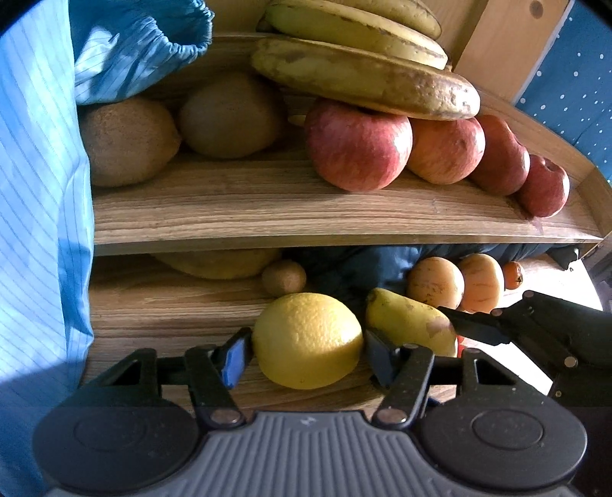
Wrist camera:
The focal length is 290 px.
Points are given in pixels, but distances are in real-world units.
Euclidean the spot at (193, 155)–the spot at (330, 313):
12.5 cm.
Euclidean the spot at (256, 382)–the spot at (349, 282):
9.0 cm.
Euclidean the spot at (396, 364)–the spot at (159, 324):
15.2 cm.
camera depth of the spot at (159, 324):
17.0 cm.
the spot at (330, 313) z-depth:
13.5 cm.
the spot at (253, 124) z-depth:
14.3 cm.
